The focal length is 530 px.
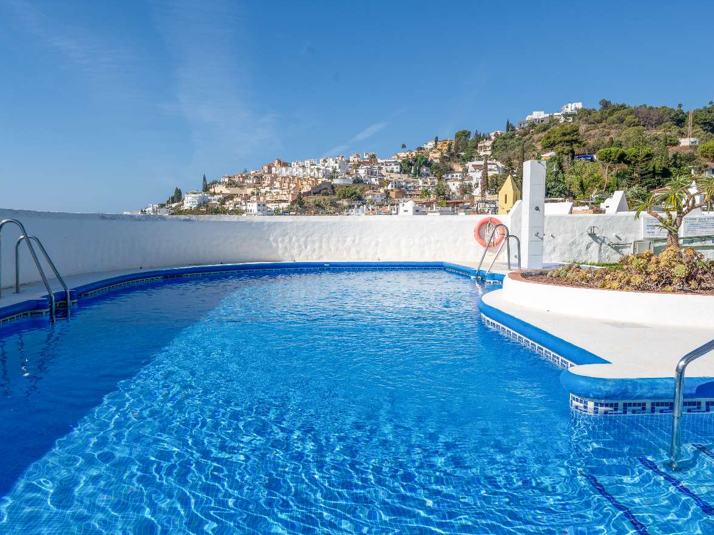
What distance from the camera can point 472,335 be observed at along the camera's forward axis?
6.28 metres

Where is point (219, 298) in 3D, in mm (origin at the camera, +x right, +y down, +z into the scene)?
(-2402, 547, 9031)

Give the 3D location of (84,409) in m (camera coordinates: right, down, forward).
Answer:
(-2.03, 1.06, 3.78)

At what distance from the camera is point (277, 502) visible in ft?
8.69

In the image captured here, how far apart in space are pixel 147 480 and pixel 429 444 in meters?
1.71

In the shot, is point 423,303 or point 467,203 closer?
point 423,303

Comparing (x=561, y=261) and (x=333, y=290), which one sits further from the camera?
(x=561, y=261)

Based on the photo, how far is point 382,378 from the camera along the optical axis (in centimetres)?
467

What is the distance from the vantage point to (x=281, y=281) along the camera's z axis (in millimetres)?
11516

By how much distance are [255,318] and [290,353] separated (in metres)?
2.00

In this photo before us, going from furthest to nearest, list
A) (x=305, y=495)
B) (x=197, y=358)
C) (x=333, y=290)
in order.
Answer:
(x=333, y=290), (x=197, y=358), (x=305, y=495)

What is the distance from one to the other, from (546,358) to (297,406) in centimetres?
256

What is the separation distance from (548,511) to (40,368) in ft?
14.8

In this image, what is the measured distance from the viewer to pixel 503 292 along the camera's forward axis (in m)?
7.96

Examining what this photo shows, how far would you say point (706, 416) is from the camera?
371 centimetres

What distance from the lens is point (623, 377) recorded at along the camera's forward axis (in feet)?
12.2

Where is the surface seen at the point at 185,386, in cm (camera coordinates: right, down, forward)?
(-147, 102, 442)

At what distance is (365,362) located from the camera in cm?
513

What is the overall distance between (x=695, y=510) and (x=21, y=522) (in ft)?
10.5

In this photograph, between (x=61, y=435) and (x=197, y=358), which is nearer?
(x=61, y=435)

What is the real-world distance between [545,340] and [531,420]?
158cm

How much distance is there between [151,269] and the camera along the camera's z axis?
40.4 feet

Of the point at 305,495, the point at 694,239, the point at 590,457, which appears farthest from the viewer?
the point at 694,239
